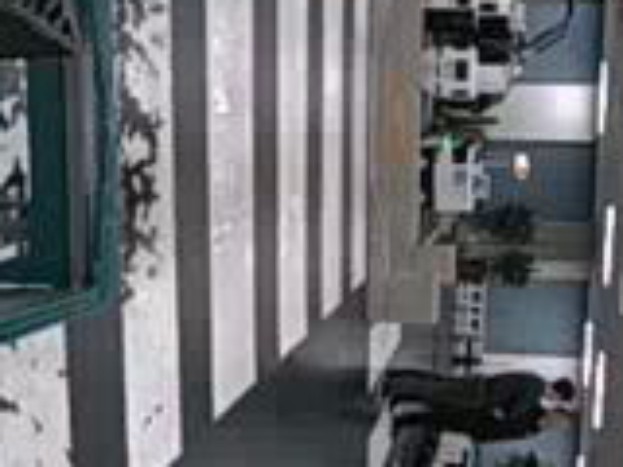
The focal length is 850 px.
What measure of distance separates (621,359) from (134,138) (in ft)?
28.884

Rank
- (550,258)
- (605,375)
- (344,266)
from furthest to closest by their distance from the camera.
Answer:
(550,258)
(605,375)
(344,266)

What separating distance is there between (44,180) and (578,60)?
13589mm

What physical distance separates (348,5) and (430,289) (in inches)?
96.61

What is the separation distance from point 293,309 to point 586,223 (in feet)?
31.843

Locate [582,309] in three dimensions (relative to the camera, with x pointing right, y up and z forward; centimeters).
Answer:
(432.4, -120.9, 1308.6)

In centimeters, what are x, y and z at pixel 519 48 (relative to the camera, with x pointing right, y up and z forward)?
(248.4, 218.6, 995.5)

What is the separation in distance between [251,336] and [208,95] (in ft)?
3.633

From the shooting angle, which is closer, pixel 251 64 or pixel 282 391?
pixel 251 64

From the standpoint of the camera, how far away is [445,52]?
871.7 cm

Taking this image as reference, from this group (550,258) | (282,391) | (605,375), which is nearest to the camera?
(282,391)

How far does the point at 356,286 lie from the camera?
238.23 inches

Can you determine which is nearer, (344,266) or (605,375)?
(344,266)

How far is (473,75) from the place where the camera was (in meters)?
8.942

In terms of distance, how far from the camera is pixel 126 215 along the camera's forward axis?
99.54 inches

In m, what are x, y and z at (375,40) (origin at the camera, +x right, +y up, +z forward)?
(0.508, 1.463, 6.512)

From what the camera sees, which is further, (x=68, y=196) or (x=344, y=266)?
(x=344, y=266)

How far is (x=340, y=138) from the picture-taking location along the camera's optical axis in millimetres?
5382

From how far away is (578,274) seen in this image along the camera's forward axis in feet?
43.001

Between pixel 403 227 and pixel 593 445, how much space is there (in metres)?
6.178

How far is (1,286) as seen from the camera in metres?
0.468

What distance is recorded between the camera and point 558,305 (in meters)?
13.200

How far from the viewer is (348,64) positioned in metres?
5.582
